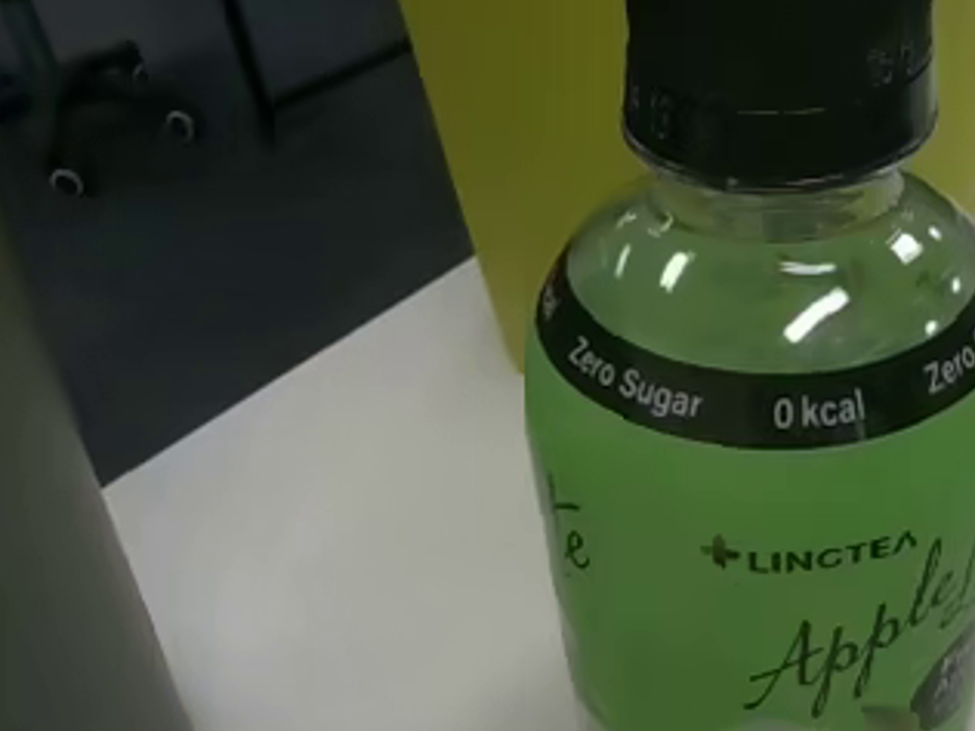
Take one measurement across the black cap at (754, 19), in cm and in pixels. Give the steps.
Physical size ~ 2.9 cm
Opposite edges: (629, 17), (931, 22)
Apparent size = sqrt((931 - 629)**2 + (22 - 17)**2) = 302 px
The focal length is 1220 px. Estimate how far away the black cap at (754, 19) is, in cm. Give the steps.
Distance = focal length * physical size / apparent size = 1220 * 2.9 / 302 = 11.7 cm
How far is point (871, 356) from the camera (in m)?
0.12
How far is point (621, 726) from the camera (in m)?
0.17
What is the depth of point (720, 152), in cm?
11.6
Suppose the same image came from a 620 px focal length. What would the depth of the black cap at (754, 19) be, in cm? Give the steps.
Distance = focal length * physical size / apparent size = 620 * 2.9 / 302 = 6.0 cm
